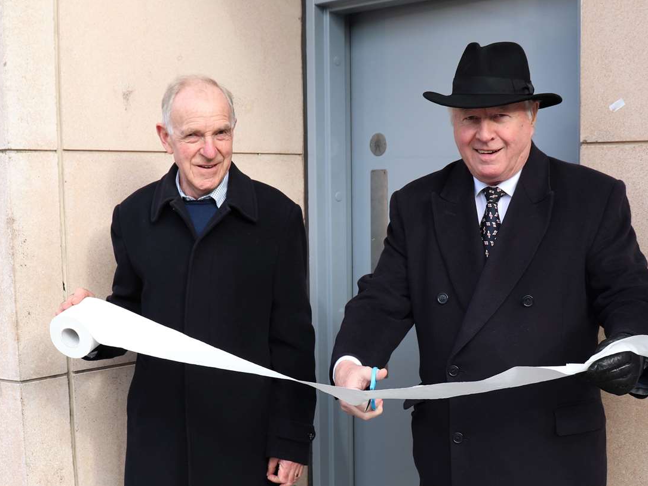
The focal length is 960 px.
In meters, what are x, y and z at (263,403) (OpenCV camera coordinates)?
(-0.20, 0.54, 3.18)

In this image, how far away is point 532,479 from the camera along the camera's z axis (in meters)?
2.63

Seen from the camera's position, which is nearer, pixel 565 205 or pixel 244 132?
pixel 565 205

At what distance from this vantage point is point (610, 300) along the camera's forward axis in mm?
2555

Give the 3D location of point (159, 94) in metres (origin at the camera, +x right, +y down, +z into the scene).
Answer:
(-0.64, -0.58, 3.73)

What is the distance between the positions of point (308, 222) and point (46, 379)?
4.91 feet

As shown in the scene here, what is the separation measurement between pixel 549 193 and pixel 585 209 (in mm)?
108

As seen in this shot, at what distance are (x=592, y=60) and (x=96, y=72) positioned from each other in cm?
174

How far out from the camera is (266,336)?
10.4 ft

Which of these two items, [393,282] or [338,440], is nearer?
[393,282]

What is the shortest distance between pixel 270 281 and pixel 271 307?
9 centimetres

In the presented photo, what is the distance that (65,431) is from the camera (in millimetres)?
3414

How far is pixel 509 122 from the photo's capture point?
2670mm

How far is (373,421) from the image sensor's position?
14.7 ft

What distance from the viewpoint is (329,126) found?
436 cm

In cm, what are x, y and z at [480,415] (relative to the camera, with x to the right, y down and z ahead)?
(44, 49, 269)

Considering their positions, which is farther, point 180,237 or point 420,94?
point 420,94

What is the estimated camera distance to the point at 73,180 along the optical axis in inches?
134

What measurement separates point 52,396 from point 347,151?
5.93 ft

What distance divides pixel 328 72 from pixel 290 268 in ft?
4.78

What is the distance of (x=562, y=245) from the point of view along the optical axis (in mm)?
2645
